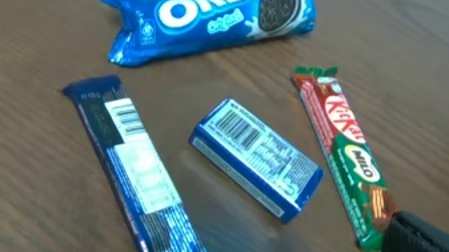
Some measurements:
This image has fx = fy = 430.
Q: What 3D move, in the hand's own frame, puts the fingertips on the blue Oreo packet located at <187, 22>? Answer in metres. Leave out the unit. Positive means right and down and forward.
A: [0.004, 0.022, 0.216]
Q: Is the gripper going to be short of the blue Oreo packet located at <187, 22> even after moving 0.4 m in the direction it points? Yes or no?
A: No.
